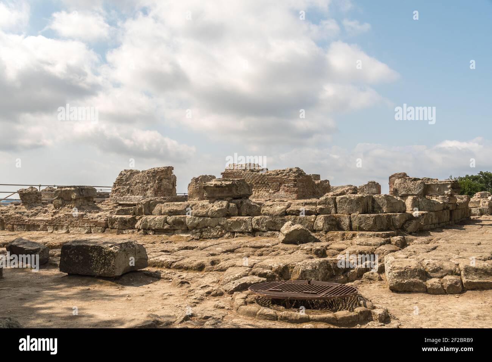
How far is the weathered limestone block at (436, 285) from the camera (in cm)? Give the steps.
Endpoints: (425, 286), (443, 286)
Physical span ≈ 26.0 cm
Span in the image = 443 − 425 = 18 px
Focal length ≈ 370 px
Distance from the camera = focal length × physical span / span in the image = 370 × 26.0 / 18 = 534.4 cm
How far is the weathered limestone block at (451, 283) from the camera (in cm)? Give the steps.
Endpoints: (442, 284), (462, 284)
Physical span ≈ 30.2 cm
Span in the image = 462 − 442 = 20 px
Distance from the camera = focal length × physical span / span in the image = 370 × 30.2 / 20 = 558.7 cm
